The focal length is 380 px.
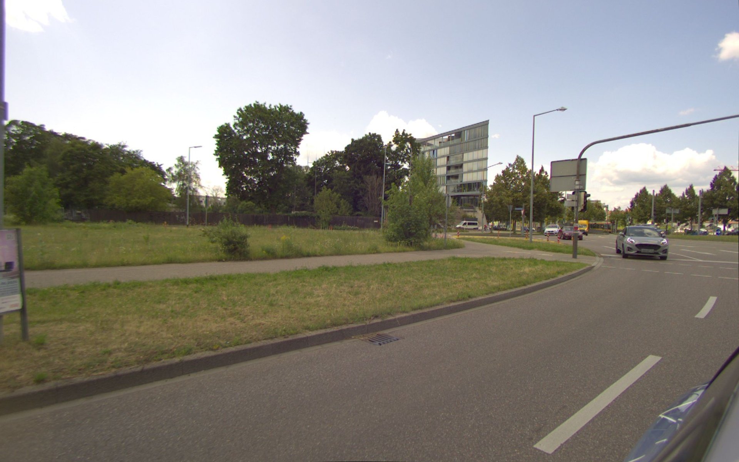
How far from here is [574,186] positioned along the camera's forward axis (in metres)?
18.7

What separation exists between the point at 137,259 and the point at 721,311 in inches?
527

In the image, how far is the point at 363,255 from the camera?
15.1 metres

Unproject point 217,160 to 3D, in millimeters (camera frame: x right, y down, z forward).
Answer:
(-24860, -10774, 64533)

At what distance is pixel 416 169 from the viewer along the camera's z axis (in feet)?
94.3

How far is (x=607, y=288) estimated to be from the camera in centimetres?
940

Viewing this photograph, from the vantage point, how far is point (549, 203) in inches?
2798

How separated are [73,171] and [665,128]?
225ft

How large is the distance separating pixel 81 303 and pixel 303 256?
800 centimetres

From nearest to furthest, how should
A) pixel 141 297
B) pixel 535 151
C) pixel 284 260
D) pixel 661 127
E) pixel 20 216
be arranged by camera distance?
1. pixel 141 297
2. pixel 284 260
3. pixel 661 127
4. pixel 535 151
5. pixel 20 216

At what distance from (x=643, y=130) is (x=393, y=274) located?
13.8 m

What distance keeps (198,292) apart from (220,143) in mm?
57058

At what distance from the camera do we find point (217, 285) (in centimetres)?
799

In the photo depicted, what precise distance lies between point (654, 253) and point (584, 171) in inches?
195

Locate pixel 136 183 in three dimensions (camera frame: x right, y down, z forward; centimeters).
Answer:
(-3359, -615, 5620)

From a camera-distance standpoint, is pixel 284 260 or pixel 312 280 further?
pixel 284 260

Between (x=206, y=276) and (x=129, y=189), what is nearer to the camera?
(x=206, y=276)

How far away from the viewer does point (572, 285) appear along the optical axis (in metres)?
9.78

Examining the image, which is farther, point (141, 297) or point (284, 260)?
point (284, 260)

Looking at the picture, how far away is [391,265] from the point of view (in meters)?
11.8

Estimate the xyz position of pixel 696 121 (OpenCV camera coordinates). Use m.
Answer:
(13.21, -4.03, 15.21)

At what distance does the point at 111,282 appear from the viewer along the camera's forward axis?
778 centimetres

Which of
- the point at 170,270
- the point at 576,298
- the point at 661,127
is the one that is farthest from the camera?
the point at 661,127
